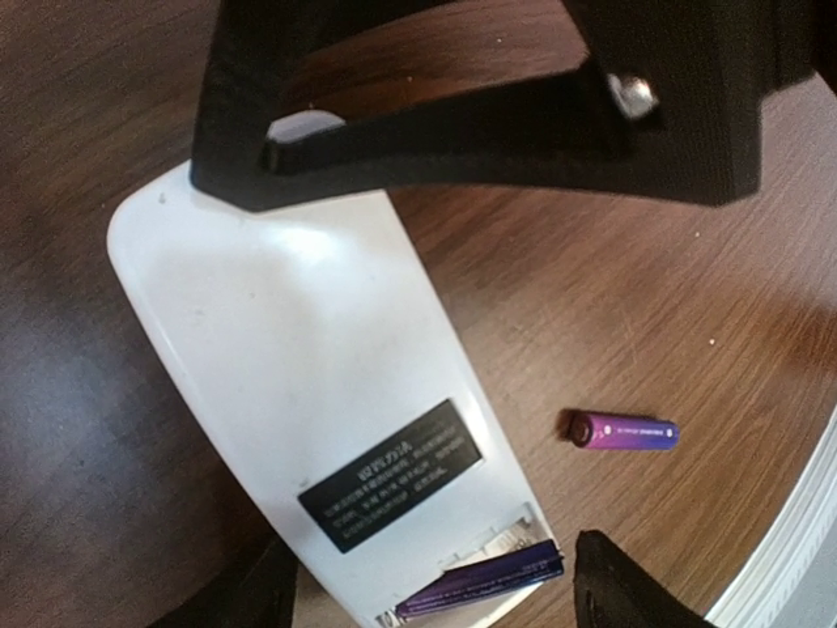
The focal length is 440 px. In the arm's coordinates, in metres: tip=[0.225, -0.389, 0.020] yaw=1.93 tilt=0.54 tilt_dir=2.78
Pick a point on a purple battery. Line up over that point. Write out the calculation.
Purple battery: at (594, 431)
Spot straight below the gripper: (434, 555)
Gap right in the picture ≈ 0.051 m
Gap up in the picture ≈ 0.024 m
Picture right, in the arm's axes = (cos(yaw), sin(yaw)) = (cos(1.93), sin(1.93)) = (-0.352, 0.936)
Picture up, in the arm's axes = (-sin(yaw), cos(yaw)) = (-0.936, -0.352)
Move = gap right · picture right + gap up · picture up = 0.051 · (-0.352, 0.936) + 0.024 · (-0.936, -0.352) = (-0.040, 0.039) m
New position = tip + move = (0.225, -0.389) + (-0.040, 0.039) = (0.185, -0.350) m
Distance to move = √((-0.040)² + 0.039²) = 0.056 m
Lined up to begin with (within 0.02 m)? 0.056 ≥ 0.02, so no
